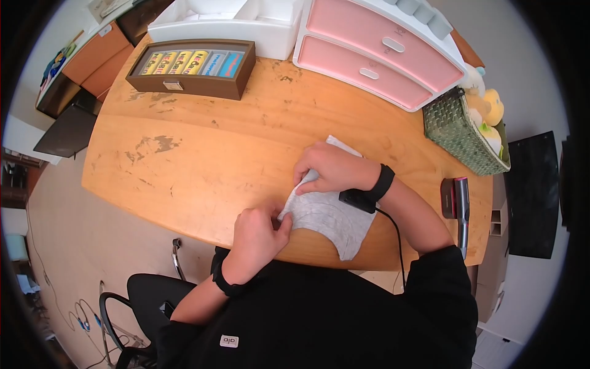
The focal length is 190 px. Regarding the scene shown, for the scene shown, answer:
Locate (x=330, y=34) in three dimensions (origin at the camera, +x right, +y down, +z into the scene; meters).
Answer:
(0.081, -0.280, 0.270)

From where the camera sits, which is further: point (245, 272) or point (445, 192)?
point (445, 192)

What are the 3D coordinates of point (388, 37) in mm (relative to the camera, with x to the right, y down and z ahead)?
(182, -261, 227)

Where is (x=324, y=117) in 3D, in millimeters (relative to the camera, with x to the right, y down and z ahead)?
(81, -143, 391)

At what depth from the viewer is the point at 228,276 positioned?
256mm

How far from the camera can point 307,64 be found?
1.238 feet

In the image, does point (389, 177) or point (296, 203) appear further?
point (296, 203)

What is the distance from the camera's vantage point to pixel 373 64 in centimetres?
32.0

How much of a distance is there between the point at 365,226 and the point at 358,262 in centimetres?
8.4

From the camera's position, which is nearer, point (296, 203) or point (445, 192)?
point (296, 203)

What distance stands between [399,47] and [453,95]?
0.21 meters

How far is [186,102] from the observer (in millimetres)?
356

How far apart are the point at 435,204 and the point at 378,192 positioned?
307 mm

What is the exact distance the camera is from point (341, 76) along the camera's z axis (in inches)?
15.06

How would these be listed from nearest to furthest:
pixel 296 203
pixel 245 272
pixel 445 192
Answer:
pixel 245 272 < pixel 296 203 < pixel 445 192

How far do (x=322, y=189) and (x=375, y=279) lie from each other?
117.4 centimetres

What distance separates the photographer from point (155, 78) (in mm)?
292

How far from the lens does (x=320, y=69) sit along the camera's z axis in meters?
0.38

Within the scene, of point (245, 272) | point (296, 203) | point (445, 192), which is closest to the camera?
point (245, 272)

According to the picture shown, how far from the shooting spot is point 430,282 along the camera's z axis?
544 millimetres

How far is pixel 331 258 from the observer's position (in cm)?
36.6

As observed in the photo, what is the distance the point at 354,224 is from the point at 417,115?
1.222ft

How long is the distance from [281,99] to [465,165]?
0.63 metres
